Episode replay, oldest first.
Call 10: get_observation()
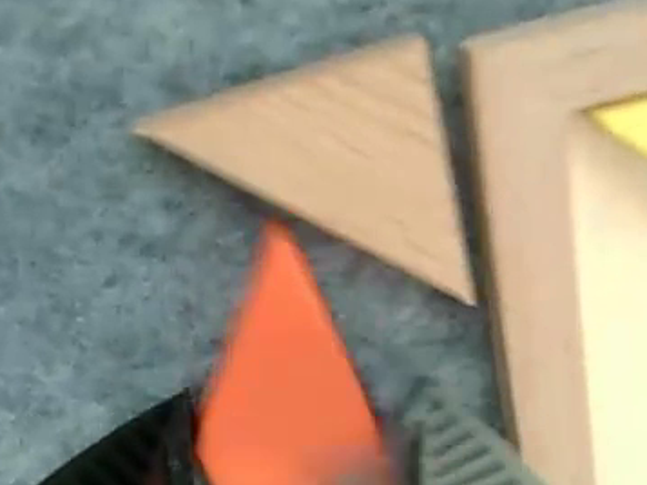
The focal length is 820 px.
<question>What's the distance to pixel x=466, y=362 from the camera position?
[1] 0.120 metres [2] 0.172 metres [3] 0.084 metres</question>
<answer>[1] 0.120 metres</answer>
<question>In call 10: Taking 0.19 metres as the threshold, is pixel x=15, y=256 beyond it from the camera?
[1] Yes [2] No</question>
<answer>[2] No</answer>
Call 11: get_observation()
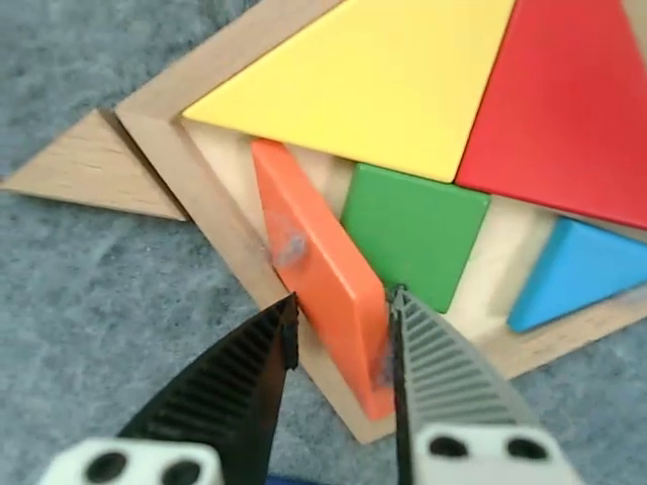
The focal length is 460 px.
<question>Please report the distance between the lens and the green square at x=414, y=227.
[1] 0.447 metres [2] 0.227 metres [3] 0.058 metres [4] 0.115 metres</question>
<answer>[4] 0.115 metres</answer>
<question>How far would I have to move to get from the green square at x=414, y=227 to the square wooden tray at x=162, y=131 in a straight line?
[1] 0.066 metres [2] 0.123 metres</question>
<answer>[1] 0.066 metres</answer>
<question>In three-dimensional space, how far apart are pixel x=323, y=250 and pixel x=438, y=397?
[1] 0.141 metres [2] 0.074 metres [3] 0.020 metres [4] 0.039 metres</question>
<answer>[4] 0.039 metres</answer>
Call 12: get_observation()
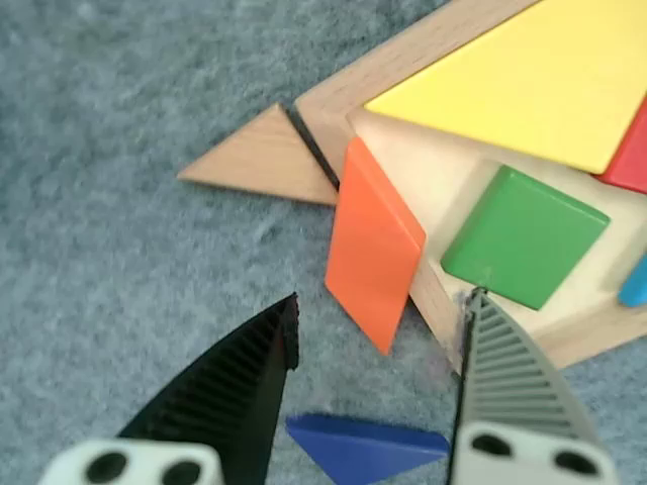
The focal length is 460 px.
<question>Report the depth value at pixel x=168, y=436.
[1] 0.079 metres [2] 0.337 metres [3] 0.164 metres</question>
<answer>[1] 0.079 metres</answer>
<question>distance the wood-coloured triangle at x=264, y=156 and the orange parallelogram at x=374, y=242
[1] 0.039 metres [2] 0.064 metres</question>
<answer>[1] 0.039 metres</answer>
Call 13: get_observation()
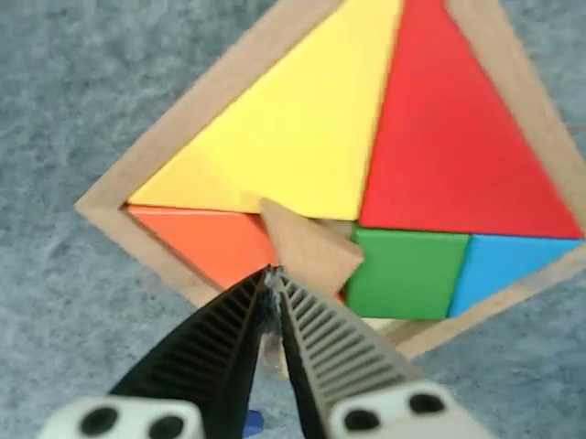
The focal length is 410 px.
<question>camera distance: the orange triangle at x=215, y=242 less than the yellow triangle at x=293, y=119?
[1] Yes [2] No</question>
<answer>[2] No</answer>
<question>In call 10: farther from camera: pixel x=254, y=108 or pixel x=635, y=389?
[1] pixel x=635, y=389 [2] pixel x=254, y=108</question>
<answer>[1] pixel x=635, y=389</answer>
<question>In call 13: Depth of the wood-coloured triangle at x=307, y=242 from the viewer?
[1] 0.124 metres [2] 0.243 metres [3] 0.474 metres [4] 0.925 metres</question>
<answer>[1] 0.124 metres</answer>
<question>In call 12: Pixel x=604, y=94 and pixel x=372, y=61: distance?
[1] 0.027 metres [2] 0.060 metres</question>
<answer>[2] 0.060 metres</answer>
